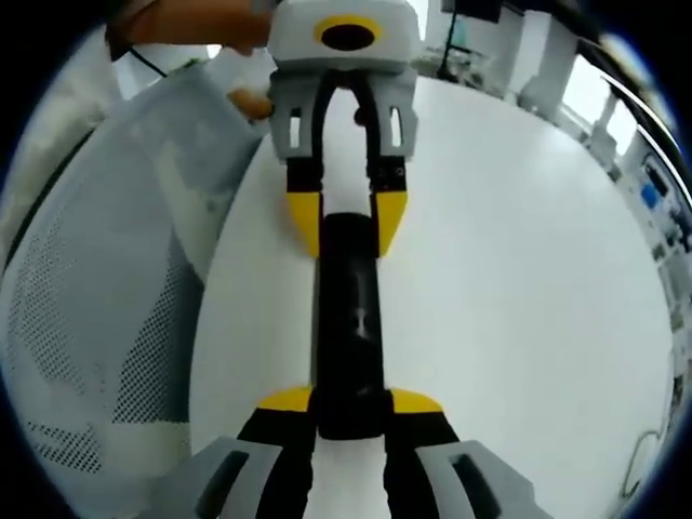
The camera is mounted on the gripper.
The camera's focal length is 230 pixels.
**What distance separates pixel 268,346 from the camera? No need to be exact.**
Roughly 144 millimeters.

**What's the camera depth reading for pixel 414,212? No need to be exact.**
Around 197 millimeters.

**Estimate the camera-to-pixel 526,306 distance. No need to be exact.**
About 157 millimeters.

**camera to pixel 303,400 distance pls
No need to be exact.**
It's roughly 88 millimeters from the lens.

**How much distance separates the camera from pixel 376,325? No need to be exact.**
The camera is 140 millimeters from pixel 376,325.

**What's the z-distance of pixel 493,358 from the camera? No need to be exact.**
Its depth is about 140 millimeters.

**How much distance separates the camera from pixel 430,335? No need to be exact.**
149 millimeters.

